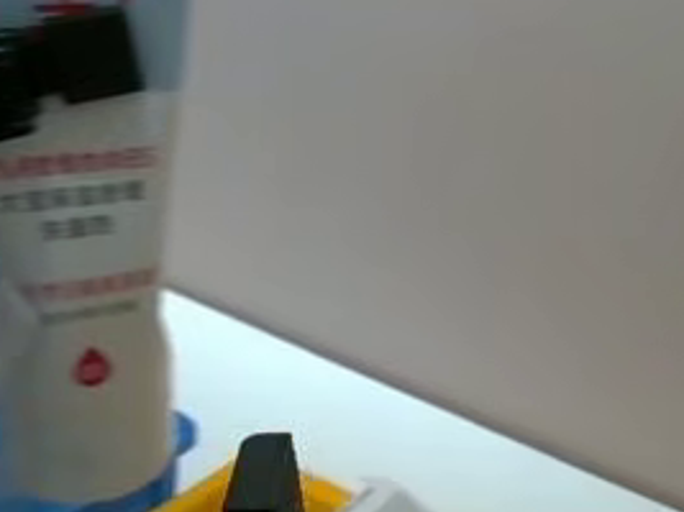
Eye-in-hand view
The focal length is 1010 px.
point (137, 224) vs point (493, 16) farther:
point (493, 16)
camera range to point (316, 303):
74.4 cm
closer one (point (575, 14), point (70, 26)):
point (70, 26)
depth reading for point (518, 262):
63.3 cm
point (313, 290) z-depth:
74.2 cm
